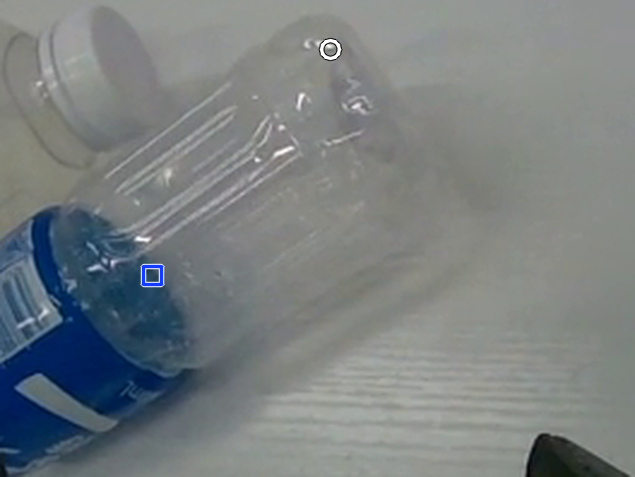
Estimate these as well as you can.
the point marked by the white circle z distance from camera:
248mm
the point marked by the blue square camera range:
256mm
